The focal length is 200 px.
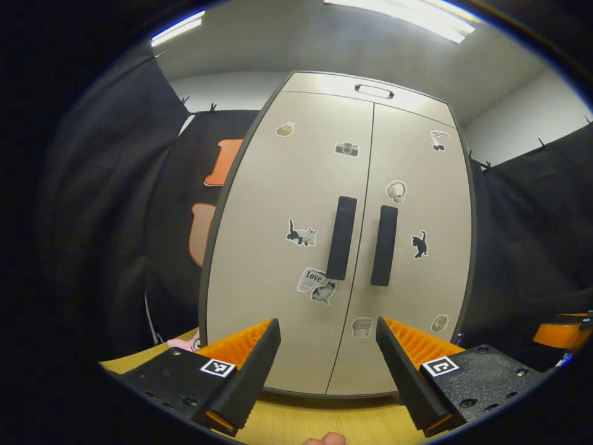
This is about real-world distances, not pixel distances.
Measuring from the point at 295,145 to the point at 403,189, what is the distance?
0.234 m

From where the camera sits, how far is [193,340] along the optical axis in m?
0.525

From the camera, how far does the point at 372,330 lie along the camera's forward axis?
0.278 meters

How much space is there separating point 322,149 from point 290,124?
0.350 ft

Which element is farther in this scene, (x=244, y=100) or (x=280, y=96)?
(x=244, y=100)

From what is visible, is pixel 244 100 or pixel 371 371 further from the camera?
pixel 244 100

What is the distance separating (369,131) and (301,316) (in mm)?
440

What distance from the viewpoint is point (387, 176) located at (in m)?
0.340

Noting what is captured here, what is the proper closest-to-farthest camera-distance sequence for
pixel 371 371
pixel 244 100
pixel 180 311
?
pixel 371 371 → pixel 180 311 → pixel 244 100

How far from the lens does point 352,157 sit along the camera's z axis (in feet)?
1.162

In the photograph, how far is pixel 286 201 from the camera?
34.1 centimetres

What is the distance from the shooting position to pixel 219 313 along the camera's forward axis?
1.001 feet

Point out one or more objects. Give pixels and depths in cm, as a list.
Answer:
- tall beige cabinet (319,204): 33.6 cm

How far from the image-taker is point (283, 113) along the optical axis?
0.400 metres

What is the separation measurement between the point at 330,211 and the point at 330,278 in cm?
12.8

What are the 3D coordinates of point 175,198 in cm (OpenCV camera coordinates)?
(-56.3, -12.2, 77.8)

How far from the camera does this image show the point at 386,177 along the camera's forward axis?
1.113 feet

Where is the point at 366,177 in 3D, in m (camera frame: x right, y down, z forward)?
(0.128, -0.097, 0.342)
